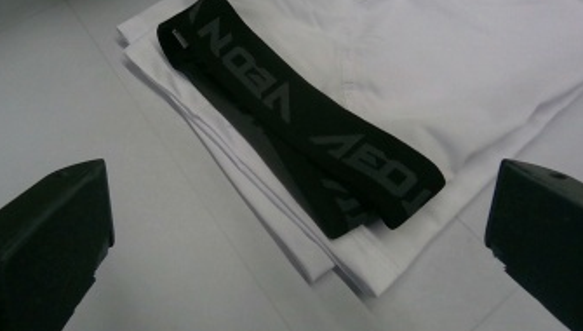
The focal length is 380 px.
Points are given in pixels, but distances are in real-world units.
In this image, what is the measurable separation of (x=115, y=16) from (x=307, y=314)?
219 mm

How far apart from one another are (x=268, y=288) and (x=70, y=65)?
18.1cm

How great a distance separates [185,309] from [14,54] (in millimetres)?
199

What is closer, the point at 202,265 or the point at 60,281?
the point at 60,281

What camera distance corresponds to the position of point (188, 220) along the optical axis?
7.14 inches

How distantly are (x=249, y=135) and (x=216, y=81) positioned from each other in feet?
0.128

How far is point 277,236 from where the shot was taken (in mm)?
175

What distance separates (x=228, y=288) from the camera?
0.553 ft

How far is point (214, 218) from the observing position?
0.597ft

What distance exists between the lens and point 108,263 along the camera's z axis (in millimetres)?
172

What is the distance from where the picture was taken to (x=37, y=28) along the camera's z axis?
0.237 meters

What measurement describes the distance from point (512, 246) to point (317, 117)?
0.117 metres

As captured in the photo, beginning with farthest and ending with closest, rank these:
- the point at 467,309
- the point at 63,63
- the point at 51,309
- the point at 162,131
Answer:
the point at 63,63 > the point at 162,131 > the point at 467,309 > the point at 51,309

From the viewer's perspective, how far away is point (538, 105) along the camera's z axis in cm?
19.3

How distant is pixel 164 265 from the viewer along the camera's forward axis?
0.564 ft

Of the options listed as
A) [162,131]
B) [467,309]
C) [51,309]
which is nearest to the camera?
[51,309]

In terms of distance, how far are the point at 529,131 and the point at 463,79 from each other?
4.1 centimetres

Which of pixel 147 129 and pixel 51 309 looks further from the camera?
pixel 147 129

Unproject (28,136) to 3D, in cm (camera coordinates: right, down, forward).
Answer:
(-14.8, -1.6, 20.1)

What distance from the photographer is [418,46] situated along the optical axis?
0.714 ft

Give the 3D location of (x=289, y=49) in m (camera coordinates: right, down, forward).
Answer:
(-0.001, -0.065, 0.211)

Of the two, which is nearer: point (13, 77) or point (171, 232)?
point (171, 232)

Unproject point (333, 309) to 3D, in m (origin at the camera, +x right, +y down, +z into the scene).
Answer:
(0.017, 0.061, 0.166)
